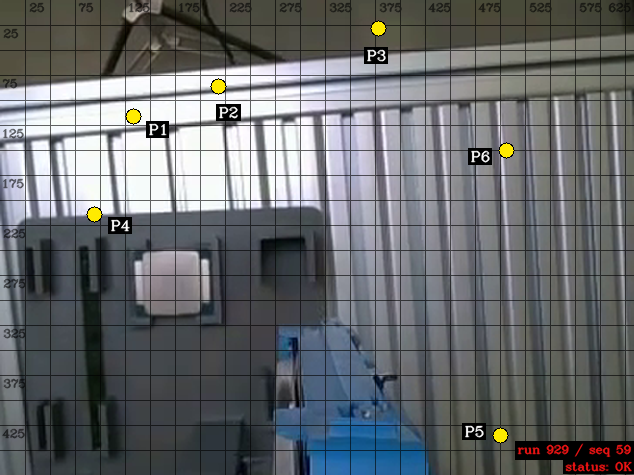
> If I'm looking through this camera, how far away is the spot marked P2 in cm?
About 46.5 cm.
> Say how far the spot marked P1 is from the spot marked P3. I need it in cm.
About 82.6 cm.
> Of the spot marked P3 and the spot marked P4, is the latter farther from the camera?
No.
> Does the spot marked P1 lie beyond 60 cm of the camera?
No.
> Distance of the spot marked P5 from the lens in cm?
About 47.7 cm.
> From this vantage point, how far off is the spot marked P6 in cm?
About 48.0 cm.
